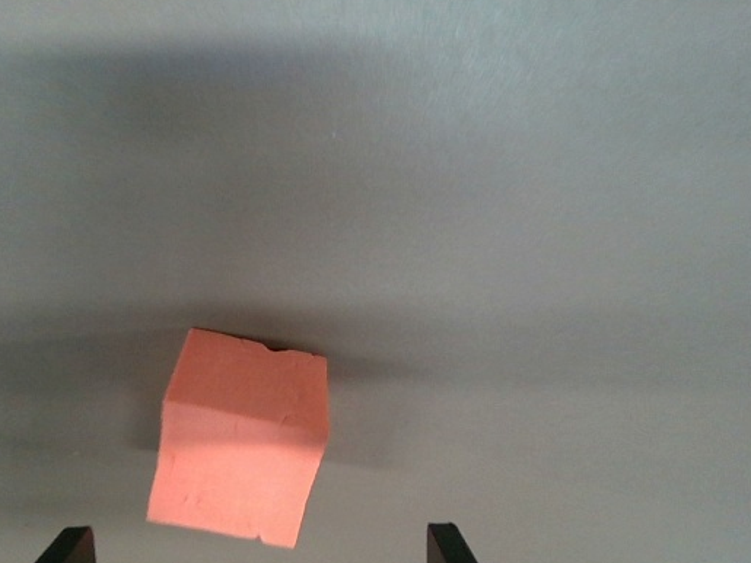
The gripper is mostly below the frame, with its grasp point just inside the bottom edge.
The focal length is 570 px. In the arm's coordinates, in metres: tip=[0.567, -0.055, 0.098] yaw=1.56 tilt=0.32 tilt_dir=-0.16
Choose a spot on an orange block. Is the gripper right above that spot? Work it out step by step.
Orange block: pixel (245, 407)
Spot straight below the gripper: (275, 435)
Offset right in the image ~ -0.012 m
Offset up in the image ~ 0.007 m
Image right, in the arm's axes = (cos(yaw), sin(yaw)) = (cos(1.56), sin(1.56)) = (0.011, 1.000)
Image up, in the arm's axes = (-sin(yaw), cos(yaw)) = (-1.000, 0.011)
Move = offset right * image right + offset up * image up = -0.012 * (0.011, 1.000) + 0.007 * (-1.000, 0.011) = (-0.007, -0.012) m
New position = tip + move = (0.567, -0.055) + (-0.007, -0.012) = (0.560, -0.067) m
Distance to move = sqrt((-0.007)**2 + (-0.012)**2) = 0.014 m
Lined up (within 0.02 m)? 0.014 < 0.02, so yes
